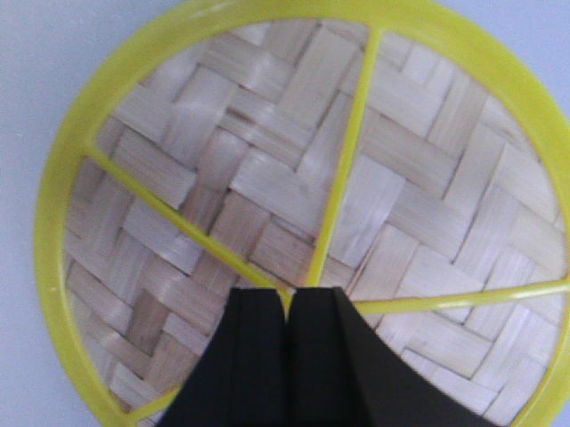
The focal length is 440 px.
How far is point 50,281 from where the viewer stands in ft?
0.579

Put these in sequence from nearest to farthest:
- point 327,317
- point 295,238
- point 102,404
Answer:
point 327,317
point 295,238
point 102,404

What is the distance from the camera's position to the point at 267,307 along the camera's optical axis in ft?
0.345

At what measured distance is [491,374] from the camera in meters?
0.164

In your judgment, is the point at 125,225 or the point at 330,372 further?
the point at 125,225

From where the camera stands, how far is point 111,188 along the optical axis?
163 mm

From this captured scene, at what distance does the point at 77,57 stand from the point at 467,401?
20.5 centimetres

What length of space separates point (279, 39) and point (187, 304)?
0.099m

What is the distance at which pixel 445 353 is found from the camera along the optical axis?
159 mm

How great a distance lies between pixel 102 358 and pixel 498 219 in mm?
160

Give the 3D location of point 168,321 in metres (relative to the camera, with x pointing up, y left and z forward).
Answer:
(-0.044, 0.042, 0.164)

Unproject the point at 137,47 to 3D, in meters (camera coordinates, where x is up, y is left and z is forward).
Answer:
(0.056, 0.052, 0.159)

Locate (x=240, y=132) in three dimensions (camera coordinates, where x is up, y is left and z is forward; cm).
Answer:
(2.4, 1.4, 15.1)

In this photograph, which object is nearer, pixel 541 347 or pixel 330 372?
pixel 330 372

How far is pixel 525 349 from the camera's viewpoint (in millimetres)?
164

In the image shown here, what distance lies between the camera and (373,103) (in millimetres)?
149

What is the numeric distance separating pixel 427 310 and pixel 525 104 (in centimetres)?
7.8

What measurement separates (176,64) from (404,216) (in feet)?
0.314

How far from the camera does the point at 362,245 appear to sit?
0.148m

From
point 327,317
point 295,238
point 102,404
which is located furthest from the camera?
point 102,404

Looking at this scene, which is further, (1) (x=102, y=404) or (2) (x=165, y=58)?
(1) (x=102, y=404)

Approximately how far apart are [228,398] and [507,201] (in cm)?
12.1

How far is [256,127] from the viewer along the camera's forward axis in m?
0.150
